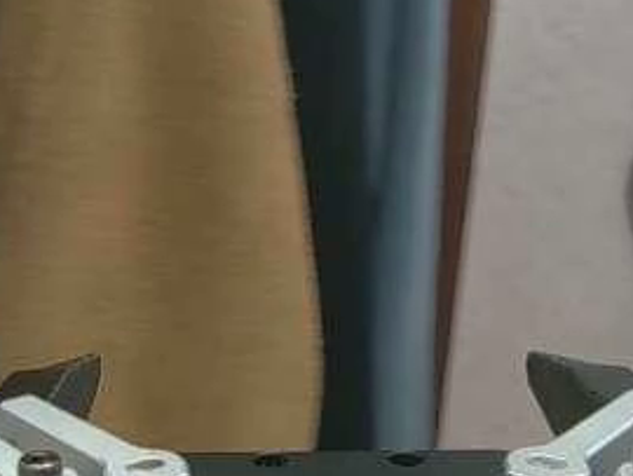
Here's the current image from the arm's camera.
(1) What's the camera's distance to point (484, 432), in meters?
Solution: 1.82
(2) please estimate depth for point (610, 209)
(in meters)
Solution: 1.65
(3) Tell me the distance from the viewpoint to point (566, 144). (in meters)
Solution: 1.66
